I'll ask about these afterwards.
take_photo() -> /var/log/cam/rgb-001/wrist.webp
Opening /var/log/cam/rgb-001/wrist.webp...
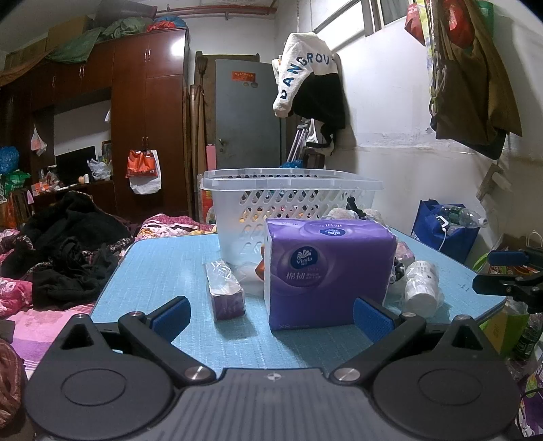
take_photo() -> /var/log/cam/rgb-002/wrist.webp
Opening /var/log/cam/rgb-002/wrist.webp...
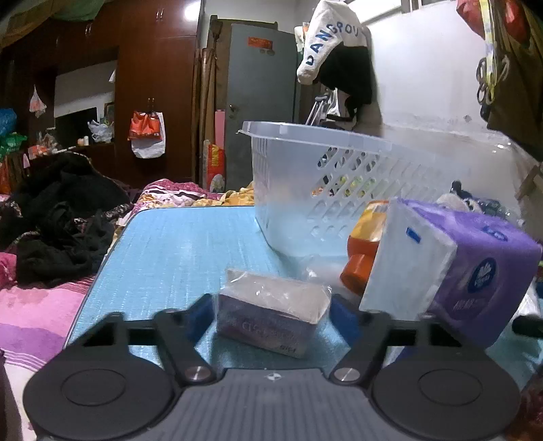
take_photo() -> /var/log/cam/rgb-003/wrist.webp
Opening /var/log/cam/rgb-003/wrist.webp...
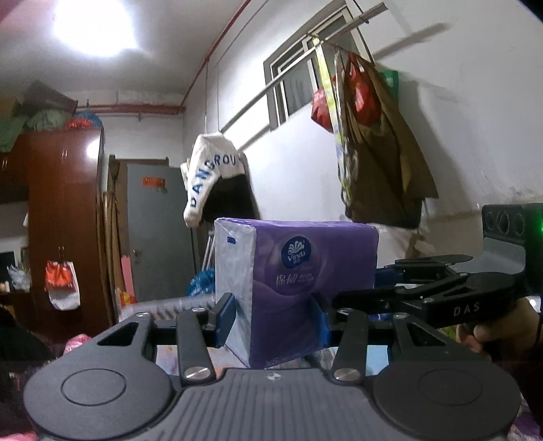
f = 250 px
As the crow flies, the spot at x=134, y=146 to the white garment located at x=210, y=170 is 198.0 centimetres.
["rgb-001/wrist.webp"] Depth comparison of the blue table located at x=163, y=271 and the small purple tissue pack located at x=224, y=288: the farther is the blue table.
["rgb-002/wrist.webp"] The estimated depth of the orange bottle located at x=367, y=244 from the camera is 18.2 centimetres.
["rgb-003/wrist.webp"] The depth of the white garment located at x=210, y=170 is 138.1 centimetres.
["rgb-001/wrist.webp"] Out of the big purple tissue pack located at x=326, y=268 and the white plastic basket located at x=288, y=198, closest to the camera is the big purple tissue pack.
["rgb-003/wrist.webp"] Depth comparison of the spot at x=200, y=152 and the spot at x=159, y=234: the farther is the spot at x=159, y=234.
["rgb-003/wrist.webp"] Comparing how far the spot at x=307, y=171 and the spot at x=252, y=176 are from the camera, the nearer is the spot at x=307, y=171.
